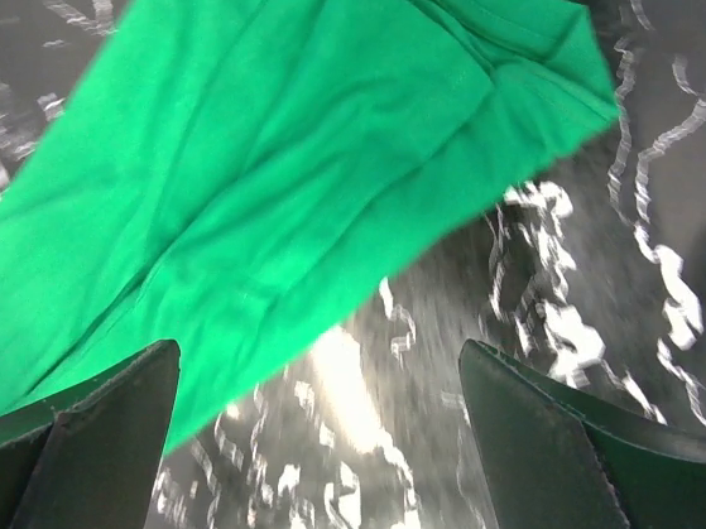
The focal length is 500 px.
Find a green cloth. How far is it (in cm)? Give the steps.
Pixel: (272, 140)
Endpoints: (110, 39), (325, 328)
Size in the image = sqrt((325 - 110)**2 + (328 - 39)**2) = 360 px
Actual size ~ 20.2 cm
Distance = focal length * actual size / size in the image = 500 * 20.2 / 360 = 28.1 cm
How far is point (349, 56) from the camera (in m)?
0.25
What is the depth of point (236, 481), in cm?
35.9
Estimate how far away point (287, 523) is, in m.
0.36
